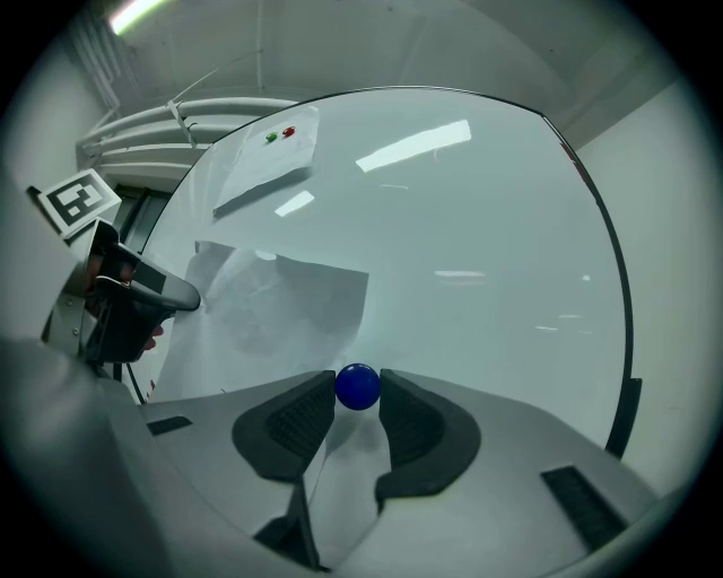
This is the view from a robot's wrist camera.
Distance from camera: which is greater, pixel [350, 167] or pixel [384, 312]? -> Pixel [350, 167]
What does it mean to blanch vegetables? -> Boil briefly, then chill in ice water
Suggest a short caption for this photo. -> Grippers working at a whiteboard
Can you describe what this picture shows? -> A gripper holds a round blue object in front of a whiteboard with sheets of paper on it, while another gripper on the left reaches toward one of the sheets.
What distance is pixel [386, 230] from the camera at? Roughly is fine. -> 15 centimetres
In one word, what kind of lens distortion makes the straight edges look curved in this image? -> Fisheye
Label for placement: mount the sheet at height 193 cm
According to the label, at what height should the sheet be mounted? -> The sheet should be mounted at a height of 193 cm.
